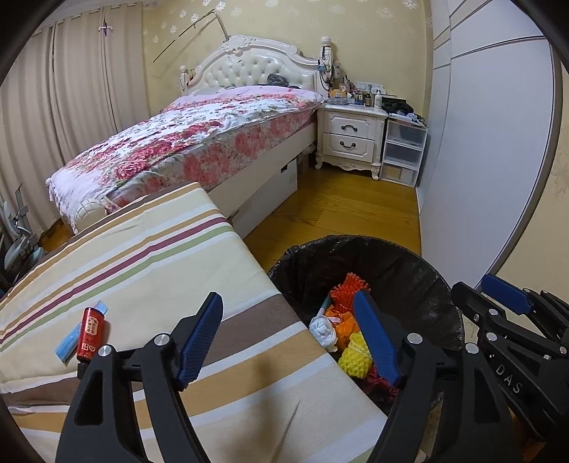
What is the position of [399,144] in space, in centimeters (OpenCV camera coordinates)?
(84.9, -71.3, 138.2)

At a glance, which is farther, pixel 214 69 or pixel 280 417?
pixel 214 69

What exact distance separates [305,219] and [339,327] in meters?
1.008

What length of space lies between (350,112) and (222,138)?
1.090 meters

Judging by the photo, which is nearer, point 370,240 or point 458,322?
point 458,322

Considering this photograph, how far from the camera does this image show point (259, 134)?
0.929m

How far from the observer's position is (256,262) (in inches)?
7.87

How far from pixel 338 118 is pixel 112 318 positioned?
1.696m

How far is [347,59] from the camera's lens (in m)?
1.381

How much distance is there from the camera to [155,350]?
0.062 m

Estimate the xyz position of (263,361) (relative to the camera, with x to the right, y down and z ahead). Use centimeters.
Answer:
(-1.6, 8.3, 13.1)

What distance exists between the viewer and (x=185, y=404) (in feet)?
0.344

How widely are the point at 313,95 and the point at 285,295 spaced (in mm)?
1503

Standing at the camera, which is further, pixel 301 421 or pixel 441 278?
pixel 441 278

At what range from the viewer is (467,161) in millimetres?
549

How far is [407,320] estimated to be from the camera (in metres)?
0.273

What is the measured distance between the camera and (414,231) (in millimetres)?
1156
